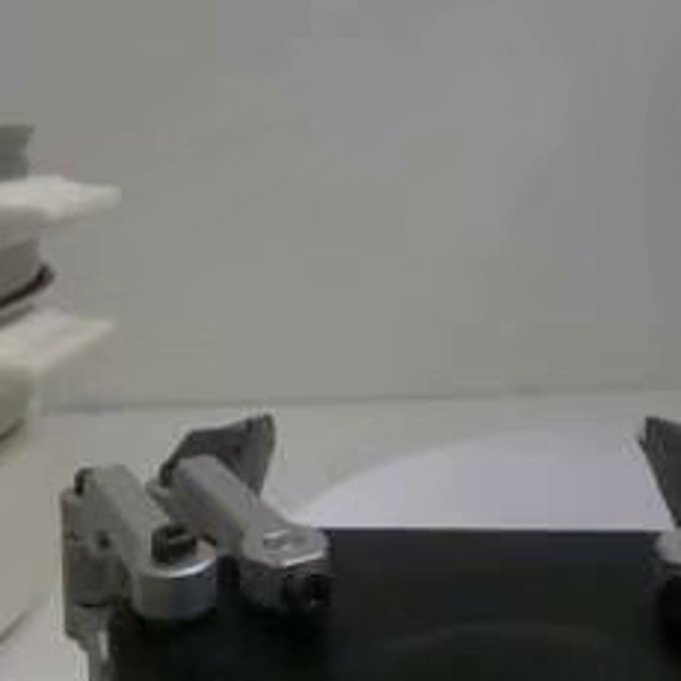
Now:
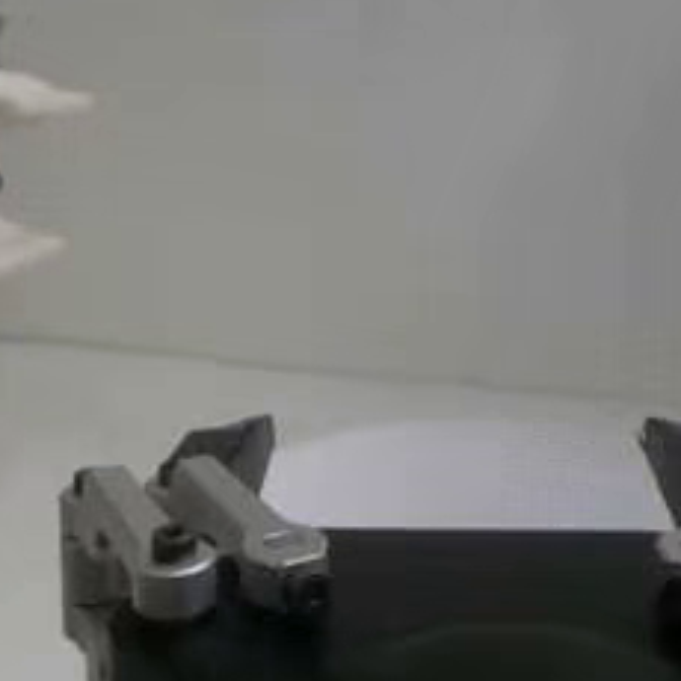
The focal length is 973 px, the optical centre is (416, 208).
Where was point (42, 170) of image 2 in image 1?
[93, 246]
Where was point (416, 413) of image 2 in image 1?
[472, 429]
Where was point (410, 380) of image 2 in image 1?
[465, 397]
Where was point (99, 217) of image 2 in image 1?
[151, 283]
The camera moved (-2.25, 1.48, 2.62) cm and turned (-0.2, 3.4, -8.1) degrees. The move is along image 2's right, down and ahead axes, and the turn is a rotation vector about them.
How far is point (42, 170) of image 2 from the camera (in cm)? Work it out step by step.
In image 1: (93, 246)
Lens distortion: small
Without the rotation = (93, 246) rotated by (0.2, -3.4, 8.1) degrees = (26, 192)
Shift in y = 192 − 170 = 22 px
Pixels from centre = 192 − 208 = -16 px
Depth = (focal length × move down − pixels from centre × move ahead) / shift = (973 × 1.48 − (-16) × 2.62) / 22 = (1440.04 − (-41.92)) / 22 = 1481.96 / 22 = 67.4 cm
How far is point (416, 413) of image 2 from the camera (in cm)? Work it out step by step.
In image 1: (472, 429)
Lens distortion: small
Without the rotation = (472, 429) rotated by (0.2, -3.4, 8.1) degrees = (383, 427)
Shift in x = 383 − 416 = -33 px
Pixels from centre = 383 − 416 = -33 px
Depth = (focal length × move right − pixels from centre × move ahead) / shift = (973 × (-2.25) − (-33) × 2.62) / (-33) = (-2189.25 − (-86.46)) / (-33) = -2102.79 / (-33) = 63.7 cm
